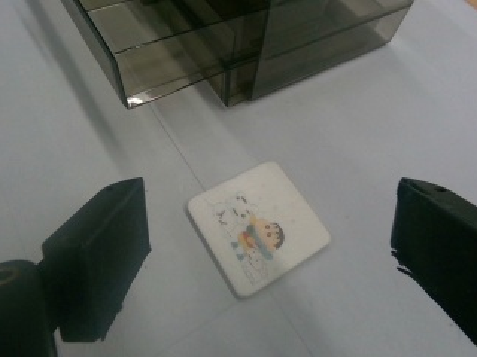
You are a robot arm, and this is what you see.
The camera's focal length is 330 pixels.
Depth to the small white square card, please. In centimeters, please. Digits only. 16.8
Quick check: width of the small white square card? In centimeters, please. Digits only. 5.7
